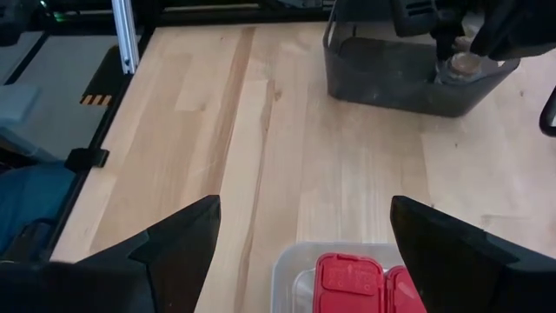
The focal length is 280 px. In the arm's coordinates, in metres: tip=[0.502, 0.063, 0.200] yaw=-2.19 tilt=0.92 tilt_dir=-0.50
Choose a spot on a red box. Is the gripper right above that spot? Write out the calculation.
Red box: pixel (350, 286)
Spot straight below the gripper: (317, 263)
Error right in the picture ≈ 0.022 m
Error up in the picture ≈ -0.016 m
Picture right, in the arm's axes = (cos(yaw), sin(yaw)) = (cos(-2.19), sin(-2.19)) = (-0.580, -0.814)
Picture up, in the arm's axes = (-sin(yaw), cos(yaw)) = (0.814, -0.580)
Move = error right × picture right + error up × picture up = 0.022 × (-0.580, -0.814) + (-0.016) × (0.814, -0.580) = (-0.026, -0.009) m
Goal = tip + move = (0.502, 0.063) + (-0.026, -0.009) = (0.476, 0.054) m
Length of the move = √((-0.026)² + (-0.009)²) = 0.028 m
Lined up (within 0.02 m)? 0.028 ≥ 0.02, so no
